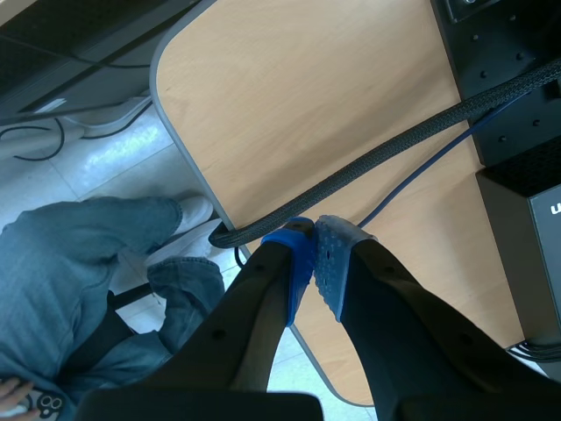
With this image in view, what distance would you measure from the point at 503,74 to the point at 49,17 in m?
0.44

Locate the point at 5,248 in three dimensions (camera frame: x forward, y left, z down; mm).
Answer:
(574, 467, 52)

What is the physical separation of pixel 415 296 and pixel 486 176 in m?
0.28

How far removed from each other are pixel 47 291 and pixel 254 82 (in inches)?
22.31

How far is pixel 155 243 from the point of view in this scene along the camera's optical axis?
3.156ft

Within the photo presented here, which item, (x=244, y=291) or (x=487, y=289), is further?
(x=487, y=289)

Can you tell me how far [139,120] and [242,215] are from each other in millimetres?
811

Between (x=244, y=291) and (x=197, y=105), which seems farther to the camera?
(x=197, y=105)

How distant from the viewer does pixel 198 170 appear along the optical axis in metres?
0.32

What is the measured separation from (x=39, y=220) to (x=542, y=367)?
2.532 ft

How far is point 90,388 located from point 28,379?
11.6 cm

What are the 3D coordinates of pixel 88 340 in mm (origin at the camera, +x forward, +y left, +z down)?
(737, 421, 266)

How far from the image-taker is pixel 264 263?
97mm

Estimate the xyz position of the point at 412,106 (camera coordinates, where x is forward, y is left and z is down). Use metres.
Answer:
(0.298, -0.112, -0.097)

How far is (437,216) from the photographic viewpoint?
336 millimetres

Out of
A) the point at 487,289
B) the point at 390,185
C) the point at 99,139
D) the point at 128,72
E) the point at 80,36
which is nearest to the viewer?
the point at 390,185

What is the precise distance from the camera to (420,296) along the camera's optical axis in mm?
77

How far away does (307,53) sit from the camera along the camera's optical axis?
11.15 inches

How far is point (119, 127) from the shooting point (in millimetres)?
1004

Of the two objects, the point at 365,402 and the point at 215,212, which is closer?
the point at 365,402

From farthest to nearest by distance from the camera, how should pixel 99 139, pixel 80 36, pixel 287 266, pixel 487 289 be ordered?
pixel 99 139, pixel 80 36, pixel 487 289, pixel 287 266

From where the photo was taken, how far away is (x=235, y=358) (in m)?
0.06

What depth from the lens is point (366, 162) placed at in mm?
286
